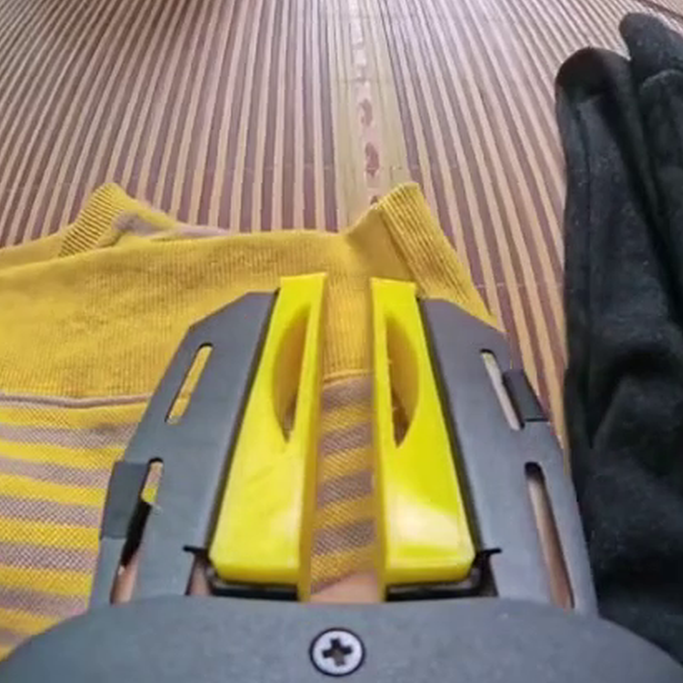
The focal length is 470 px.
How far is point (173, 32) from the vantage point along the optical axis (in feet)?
1.013

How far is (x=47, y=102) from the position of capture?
0.913ft

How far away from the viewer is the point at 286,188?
24.6 cm

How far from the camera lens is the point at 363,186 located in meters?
0.247

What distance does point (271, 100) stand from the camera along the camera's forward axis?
0.275 metres

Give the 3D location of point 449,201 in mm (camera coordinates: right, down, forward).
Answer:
(60, -77, 246)

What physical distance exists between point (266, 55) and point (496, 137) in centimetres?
17.4

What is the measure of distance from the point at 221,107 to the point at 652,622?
0.357 meters

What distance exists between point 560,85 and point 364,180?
0.163m

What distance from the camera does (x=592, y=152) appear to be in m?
0.233

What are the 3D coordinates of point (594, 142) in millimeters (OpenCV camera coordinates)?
(150, -116, 235)

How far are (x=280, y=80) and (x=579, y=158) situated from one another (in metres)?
0.201

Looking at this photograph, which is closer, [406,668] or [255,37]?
[406,668]

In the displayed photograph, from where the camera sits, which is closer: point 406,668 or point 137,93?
point 406,668

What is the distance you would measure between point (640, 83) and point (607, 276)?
0.135 metres

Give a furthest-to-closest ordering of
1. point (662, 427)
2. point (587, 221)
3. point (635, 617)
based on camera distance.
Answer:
point (587, 221), point (662, 427), point (635, 617)

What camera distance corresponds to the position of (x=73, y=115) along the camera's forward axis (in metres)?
0.272

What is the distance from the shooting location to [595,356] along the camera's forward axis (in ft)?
0.627

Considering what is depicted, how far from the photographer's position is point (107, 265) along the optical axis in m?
0.209

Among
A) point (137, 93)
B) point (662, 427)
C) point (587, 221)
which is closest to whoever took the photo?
point (662, 427)

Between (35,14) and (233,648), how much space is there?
1.742 ft

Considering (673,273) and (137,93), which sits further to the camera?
(137,93)

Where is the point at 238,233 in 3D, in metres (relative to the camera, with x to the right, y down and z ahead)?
(-0.054, -0.055, 0.233)
